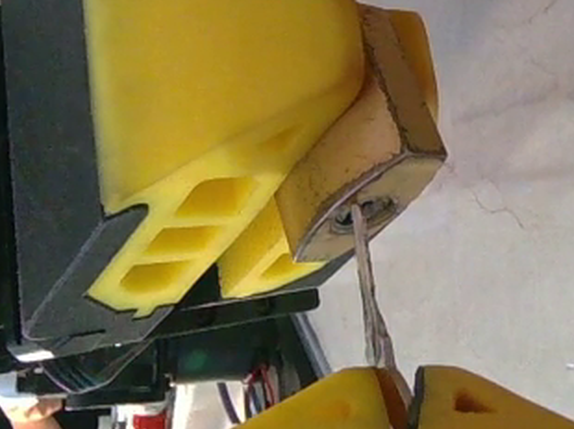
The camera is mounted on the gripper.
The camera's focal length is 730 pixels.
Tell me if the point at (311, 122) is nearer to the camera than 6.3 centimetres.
No.

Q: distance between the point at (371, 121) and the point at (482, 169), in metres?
0.172 metres.

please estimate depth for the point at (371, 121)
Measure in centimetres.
9.3 centimetres.

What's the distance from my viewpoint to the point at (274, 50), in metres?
0.093 metres.

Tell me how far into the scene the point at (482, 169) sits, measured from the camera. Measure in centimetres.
25.5 centimetres.

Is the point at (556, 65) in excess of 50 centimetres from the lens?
No.

